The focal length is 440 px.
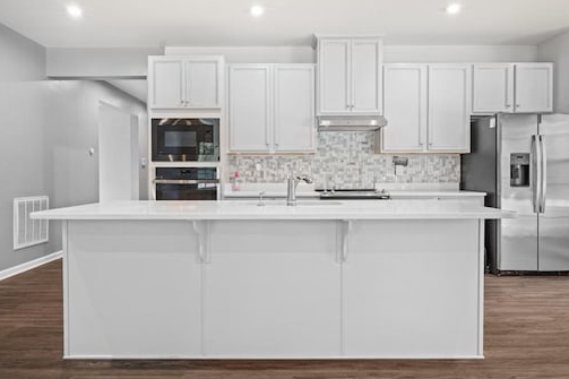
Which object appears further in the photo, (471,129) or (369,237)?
(471,129)

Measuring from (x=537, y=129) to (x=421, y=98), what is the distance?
125cm

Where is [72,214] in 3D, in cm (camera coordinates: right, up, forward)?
(-111, -13, 230)

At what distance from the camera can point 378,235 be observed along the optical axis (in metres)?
2.50

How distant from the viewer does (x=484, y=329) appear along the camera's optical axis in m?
3.06

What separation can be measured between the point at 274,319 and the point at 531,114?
150 inches

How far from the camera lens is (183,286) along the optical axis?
2485 millimetres

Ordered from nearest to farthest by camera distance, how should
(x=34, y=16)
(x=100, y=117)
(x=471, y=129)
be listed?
1. (x=34, y=16)
2. (x=471, y=129)
3. (x=100, y=117)

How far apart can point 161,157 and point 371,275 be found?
3.05 meters

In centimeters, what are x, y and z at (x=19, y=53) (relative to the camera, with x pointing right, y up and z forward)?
(-294, 151, 484)

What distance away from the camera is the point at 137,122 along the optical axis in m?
8.69

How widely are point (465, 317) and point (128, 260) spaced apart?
1.93 metres

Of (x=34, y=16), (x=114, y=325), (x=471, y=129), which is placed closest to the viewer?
(x=114, y=325)

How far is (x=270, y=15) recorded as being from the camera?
430 centimetres

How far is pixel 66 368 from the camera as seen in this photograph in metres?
2.39

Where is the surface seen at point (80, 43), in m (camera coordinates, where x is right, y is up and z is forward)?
(-2.45, 1.76, 5.26)

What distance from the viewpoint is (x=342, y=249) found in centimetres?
249

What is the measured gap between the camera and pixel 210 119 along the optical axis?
486cm

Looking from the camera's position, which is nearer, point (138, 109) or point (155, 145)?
point (155, 145)

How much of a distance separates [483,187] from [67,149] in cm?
527

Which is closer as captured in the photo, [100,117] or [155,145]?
[155,145]

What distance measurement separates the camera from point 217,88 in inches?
193

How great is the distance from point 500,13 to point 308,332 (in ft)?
12.1
